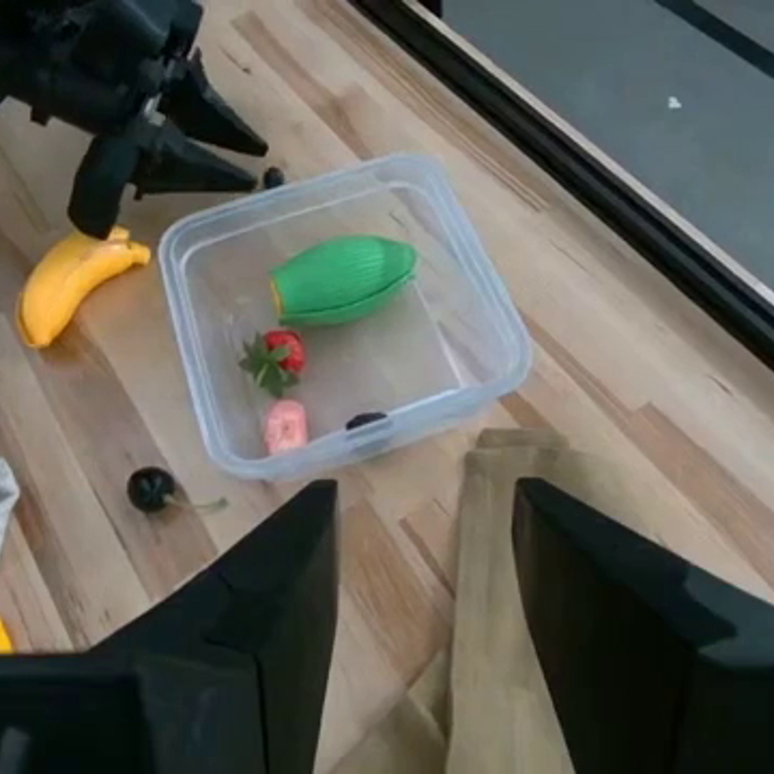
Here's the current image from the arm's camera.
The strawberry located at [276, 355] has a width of 35mm.
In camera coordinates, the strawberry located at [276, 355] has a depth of 395mm.
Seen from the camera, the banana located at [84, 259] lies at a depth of 449mm.
